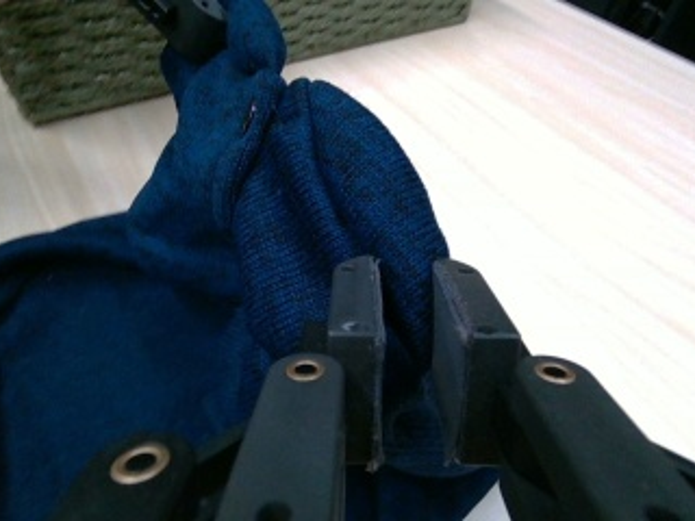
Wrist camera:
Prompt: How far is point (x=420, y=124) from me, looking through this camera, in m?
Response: 0.325 m

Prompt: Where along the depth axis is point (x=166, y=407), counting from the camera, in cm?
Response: 18.6 cm

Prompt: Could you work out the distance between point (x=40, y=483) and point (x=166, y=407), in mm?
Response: 47 mm

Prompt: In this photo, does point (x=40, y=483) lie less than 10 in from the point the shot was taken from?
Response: Yes

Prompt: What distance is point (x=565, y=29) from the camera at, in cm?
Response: 43.9 cm

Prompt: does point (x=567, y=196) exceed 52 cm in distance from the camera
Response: No

